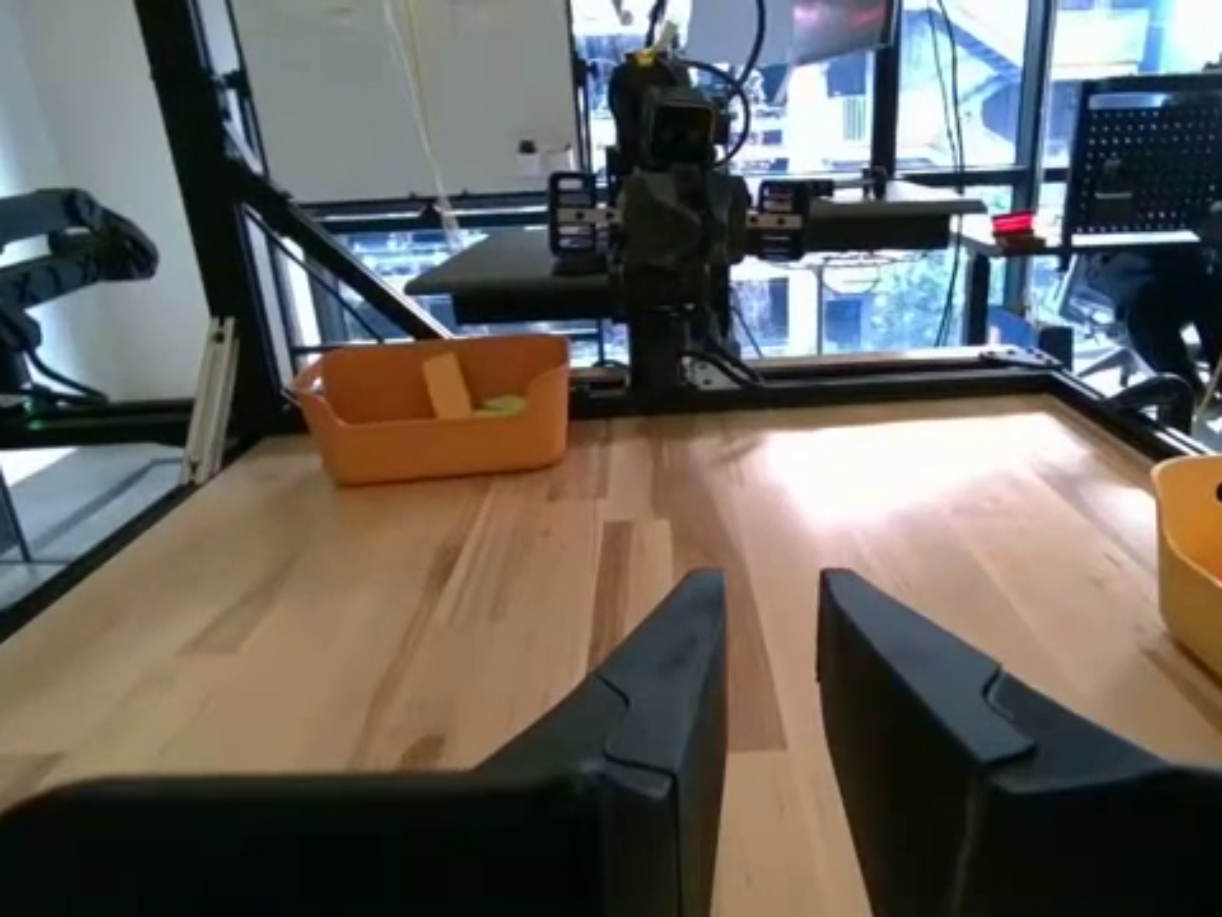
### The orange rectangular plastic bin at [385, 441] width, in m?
About 0.183 m.

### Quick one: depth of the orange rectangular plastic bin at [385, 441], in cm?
About 60.0 cm.

